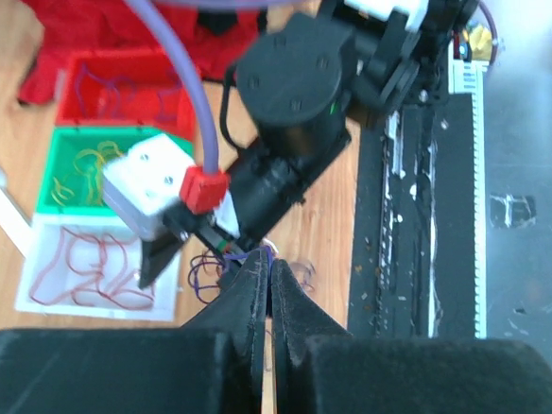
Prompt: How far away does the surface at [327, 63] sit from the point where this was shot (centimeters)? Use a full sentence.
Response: The surface at [327, 63] appears at a camera distance of 21.6 centimeters.

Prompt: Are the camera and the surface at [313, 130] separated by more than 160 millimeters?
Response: yes

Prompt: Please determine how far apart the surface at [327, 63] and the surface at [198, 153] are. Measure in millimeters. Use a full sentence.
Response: The surface at [198, 153] lies at a distance from the surface at [327, 63] of about 406 millimeters.

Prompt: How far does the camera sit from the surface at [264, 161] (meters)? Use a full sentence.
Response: The surface at [264, 161] has a depth from the camera of 0.282 meters.

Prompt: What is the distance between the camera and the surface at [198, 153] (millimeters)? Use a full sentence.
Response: From the lens, the surface at [198, 153] is about 598 millimeters away.

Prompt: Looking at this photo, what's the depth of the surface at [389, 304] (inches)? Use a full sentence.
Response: The range from the camera to the surface at [389, 304] is 20.4 inches.

